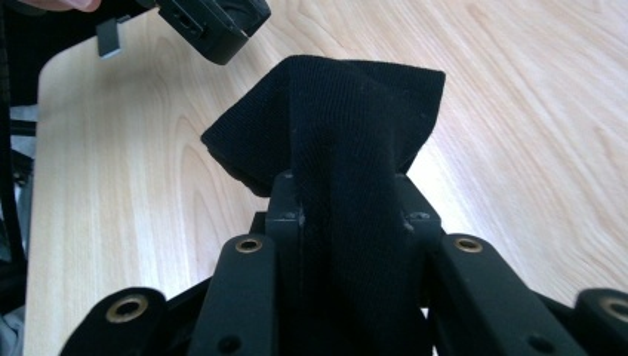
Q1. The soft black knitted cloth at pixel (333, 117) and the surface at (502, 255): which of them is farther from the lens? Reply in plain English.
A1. The surface at (502, 255) is farther.

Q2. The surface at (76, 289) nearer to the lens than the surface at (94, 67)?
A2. Yes

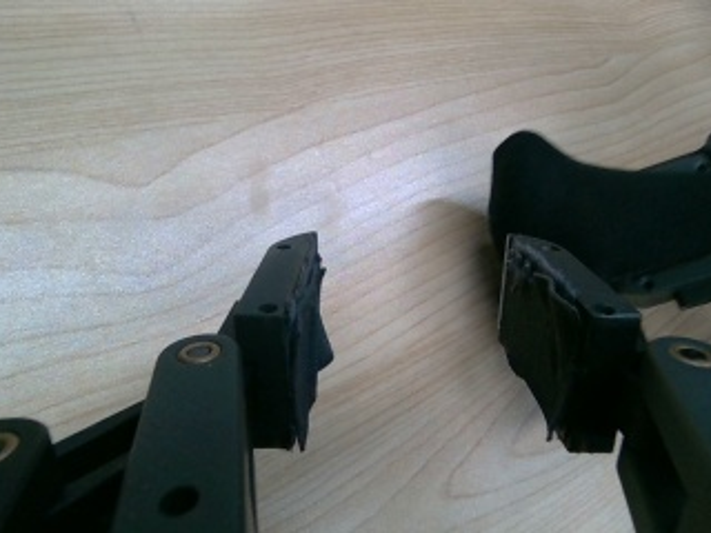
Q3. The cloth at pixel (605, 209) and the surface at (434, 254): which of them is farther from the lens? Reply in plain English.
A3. The surface at (434, 254) is farther.

